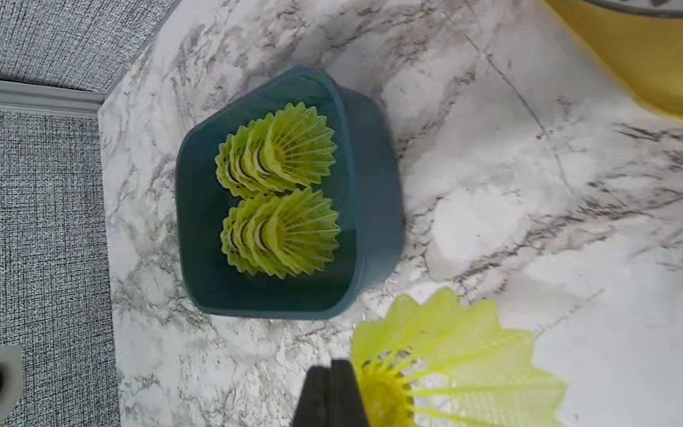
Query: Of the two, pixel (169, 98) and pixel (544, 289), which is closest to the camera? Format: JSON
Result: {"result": "pixel (544, 289)"}
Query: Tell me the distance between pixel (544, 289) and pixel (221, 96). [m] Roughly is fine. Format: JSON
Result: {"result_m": 0.39}
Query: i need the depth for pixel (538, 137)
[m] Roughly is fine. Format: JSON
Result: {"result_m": 0.24}
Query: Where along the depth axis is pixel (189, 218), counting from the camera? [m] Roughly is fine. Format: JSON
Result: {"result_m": 0.42}
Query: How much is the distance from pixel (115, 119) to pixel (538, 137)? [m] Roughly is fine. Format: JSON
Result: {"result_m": 0.73}
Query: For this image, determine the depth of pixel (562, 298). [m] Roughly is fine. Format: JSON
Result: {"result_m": 0.24}
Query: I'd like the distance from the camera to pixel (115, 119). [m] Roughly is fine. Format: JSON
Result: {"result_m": 0.72}
